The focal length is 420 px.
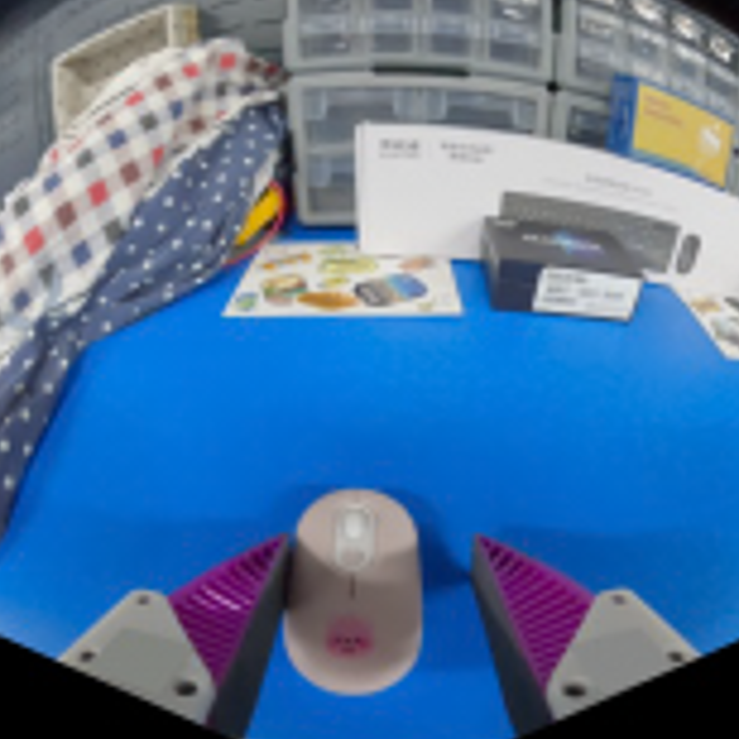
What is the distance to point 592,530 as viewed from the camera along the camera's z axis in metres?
0.20

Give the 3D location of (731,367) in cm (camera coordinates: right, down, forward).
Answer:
(36.1, -0.5, 29.8)

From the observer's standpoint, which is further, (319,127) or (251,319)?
(319,127)

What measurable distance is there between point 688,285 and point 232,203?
1.757 ft

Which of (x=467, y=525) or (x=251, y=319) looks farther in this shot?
(x=251, y=319)

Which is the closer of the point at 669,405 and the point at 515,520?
the point at 515,520

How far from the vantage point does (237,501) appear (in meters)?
0.22

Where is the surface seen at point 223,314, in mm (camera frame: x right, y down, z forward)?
(-133, -50, 363)

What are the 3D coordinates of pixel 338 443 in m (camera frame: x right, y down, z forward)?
(-0.019, 0.045, 0.251)

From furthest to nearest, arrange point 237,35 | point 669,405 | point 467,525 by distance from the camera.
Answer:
point 237,35, point 669,405, point 467,525

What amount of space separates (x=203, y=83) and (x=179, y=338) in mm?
289

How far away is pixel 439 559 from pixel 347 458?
3.19 inches

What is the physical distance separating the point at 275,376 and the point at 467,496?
159 mm

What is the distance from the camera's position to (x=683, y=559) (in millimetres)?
171

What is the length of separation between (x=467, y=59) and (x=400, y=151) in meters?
0.14

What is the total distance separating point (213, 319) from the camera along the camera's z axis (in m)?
0.36

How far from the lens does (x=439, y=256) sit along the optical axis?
0.43 m

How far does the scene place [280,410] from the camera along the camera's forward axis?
0.27 m

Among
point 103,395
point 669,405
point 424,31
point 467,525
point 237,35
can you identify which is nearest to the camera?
point 467,525

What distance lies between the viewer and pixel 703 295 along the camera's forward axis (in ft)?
1.31

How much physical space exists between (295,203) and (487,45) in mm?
307

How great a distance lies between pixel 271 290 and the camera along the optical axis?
390mm

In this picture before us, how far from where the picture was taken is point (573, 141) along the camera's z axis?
37.6cm
